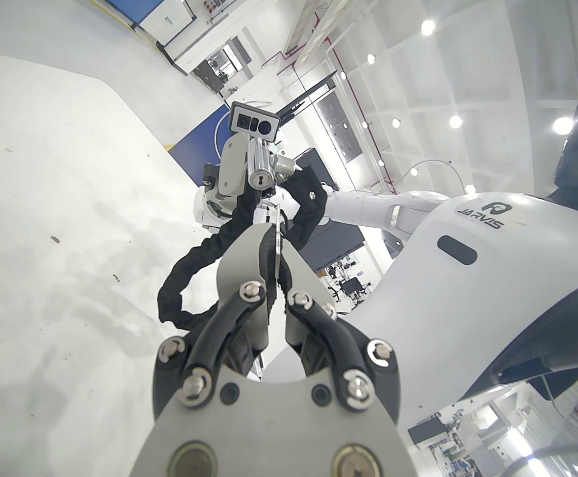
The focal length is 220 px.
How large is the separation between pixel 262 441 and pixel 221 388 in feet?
0.057

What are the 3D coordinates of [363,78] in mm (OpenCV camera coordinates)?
(2105, -3941, 5004)

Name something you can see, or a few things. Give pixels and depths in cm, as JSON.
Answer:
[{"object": "key", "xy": [278, 247], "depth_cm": 11.8}, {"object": "keyhole", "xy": [261, 179], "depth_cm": 16.2}]

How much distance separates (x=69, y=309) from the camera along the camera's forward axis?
0.703ft

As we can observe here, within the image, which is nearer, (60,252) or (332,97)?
(60,252)

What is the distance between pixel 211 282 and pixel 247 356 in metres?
0.418

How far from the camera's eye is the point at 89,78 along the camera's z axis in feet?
1.639

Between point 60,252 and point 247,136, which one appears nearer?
point 247,136

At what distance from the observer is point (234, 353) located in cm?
8.0

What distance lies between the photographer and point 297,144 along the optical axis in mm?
5874

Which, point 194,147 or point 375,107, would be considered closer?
point 194,147

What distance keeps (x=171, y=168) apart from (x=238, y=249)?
0.644 metres

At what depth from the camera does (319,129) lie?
586.8 cm

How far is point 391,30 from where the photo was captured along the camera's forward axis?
11.683 feet

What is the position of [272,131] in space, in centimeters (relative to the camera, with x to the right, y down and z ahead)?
(-0.6, -15.3, 29.6)

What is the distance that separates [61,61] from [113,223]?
217.4 cm

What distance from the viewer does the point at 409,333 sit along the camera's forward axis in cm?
32.4

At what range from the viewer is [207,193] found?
0.888ft
